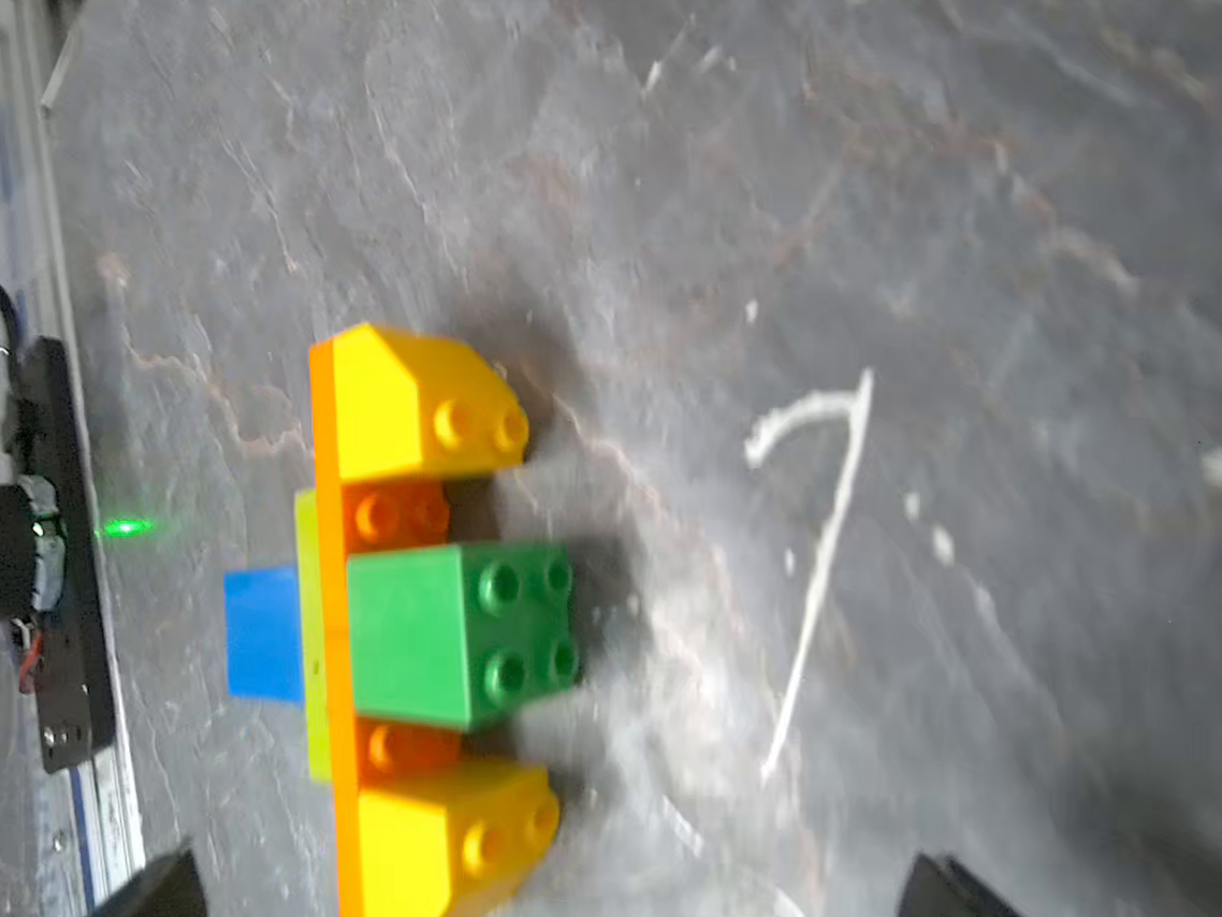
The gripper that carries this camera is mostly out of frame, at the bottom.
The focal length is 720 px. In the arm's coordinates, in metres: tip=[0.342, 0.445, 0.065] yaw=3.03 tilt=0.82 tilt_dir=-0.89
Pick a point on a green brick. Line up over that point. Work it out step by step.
Green brick: at (462, 635)
Spot straight below the gripper: (732, 788)
Error right in the image ≈ -0.041 m
Error up in the image ≈ 0.026 m
Image right, in the arm's axes = (cos(yaw), sin(yaw)) = (cos(3.03), sin(3.03)) = (-0.994, 0.111)
Image up, in the arm's axes = (-sin(yaw), cos(yaw)) = (-0.111, -0.994)
Move = error right * image right + error up * image up = -0.041 * (-0.994, 0.111) + 0.026 * (-0.111, -0.994) = (0.038, -0.030) m
Target = tip + move = (0.342, 0.445) + (0.038, -0.030) = (0.380, 0.415) m
Length of the move = sqrt(0.038^2 + (-0.030)^2) = 0.048 m
Lined up before the move (within 0.02 m)? 0.048 >= 0.02, so no
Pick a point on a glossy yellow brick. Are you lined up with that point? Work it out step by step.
Glossy yellow brick: at (454, 832)
Spot straight below the gripper: (732, 788)
Error right in the image ≈ -0.046 m
Error up in the image ≈ -0.011 m
Image right, in the arm's axes = (cos(yaw), sin(yaw)) = (cos(3.03), sin(3.03)) = (-0.994, 0.111)
Image up, in the arm's axes = (-sin(yaw), cos(yaw)) = (-0.111, -0.994)
Move = error right * image right + error up * image up = -0.046 * (-0.994, 0.111) + (-0.011) * (-0.111, -0.994) = (0.047, 0.006) m
Target = tip + move = (0.342, 0.445) + (0.047, 0.006) = (0.389, 0.451) m
Length of the move = sqrt(0.047^2 + 0.006^2) = 0.047 m
Lined up (within 0.02 m)? 0.047 >= 0.02, so no
